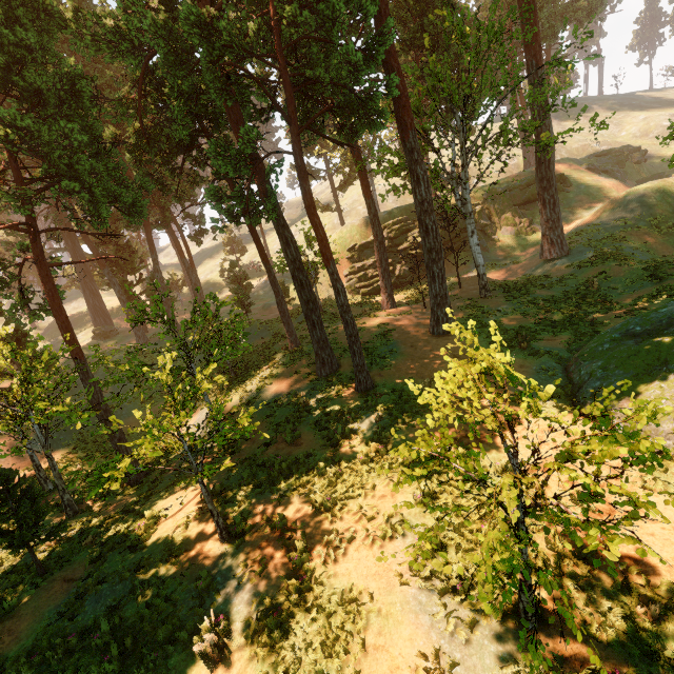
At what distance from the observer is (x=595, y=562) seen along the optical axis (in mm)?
3988

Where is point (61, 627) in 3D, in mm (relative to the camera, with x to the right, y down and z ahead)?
(-6838, 7204, 8367)

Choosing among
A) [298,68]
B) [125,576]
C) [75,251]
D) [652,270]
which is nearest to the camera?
[125,576]

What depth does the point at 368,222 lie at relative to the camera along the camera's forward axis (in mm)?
39500

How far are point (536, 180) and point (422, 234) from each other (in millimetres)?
15985

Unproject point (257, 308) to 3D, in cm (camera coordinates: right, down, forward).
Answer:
(-975, -355, 4131)

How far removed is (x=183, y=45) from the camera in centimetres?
1266

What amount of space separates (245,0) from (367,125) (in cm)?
722

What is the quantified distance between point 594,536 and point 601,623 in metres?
4.31

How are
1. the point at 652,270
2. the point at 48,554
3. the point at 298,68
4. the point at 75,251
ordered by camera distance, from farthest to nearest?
the point at 75,251 > the point at 652,270 > the point at 298,68 > the point at 48,554

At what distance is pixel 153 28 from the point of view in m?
11.0

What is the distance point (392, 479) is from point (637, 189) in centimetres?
3685

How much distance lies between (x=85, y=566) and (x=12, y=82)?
55.7 ft

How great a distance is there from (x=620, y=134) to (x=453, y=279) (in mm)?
60485

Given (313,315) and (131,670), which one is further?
(313,315)

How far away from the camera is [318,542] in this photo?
28.4 feet

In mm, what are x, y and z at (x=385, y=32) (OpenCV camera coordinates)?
(1753, -10913, 12062)

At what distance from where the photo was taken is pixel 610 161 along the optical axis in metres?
46.6

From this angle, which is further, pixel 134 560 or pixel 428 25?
pixel 428 25

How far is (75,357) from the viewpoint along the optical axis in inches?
531

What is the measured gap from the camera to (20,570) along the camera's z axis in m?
10.8

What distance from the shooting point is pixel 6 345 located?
1249 cm

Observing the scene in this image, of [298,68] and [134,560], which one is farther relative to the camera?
[298,68]
